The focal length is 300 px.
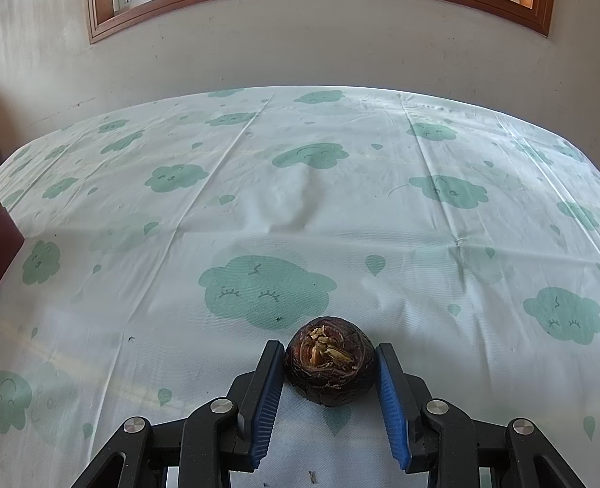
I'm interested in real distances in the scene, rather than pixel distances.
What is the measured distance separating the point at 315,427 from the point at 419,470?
5.2cm

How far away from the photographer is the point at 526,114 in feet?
2.14

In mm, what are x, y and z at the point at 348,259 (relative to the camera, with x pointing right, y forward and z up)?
(27, 164, -8)

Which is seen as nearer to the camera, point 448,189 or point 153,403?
point 153,403

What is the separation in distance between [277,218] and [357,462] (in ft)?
0.48

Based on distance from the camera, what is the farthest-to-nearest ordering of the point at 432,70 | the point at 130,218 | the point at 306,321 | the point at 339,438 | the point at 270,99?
the point at 432,70, the point at 270,99, the point at 130,218, the point at 306,321, the point at 339,438

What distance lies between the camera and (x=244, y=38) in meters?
0.73

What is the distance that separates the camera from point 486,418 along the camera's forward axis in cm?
9.4

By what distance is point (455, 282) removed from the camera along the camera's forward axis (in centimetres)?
14.8

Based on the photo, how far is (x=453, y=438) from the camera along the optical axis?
0.182ft

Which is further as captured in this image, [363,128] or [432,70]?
[432,70]

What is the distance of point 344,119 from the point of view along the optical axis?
0.31m

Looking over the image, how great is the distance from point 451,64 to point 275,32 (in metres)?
0.51

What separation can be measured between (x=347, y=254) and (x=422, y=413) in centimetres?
10.6

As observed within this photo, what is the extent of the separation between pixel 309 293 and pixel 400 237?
7.0 centimetres

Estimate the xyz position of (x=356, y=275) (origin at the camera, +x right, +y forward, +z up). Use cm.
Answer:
(3.0, 15.6, -1.6)

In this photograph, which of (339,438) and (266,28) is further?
(266,28)

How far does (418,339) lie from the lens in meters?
0.13

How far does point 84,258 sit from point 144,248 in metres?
0.06

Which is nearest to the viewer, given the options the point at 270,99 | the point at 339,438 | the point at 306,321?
the point at 339,438

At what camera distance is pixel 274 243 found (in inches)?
6.93

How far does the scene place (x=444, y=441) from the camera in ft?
0.18

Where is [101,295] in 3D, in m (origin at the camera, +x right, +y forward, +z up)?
(-0.125, 0.154, -0.029)
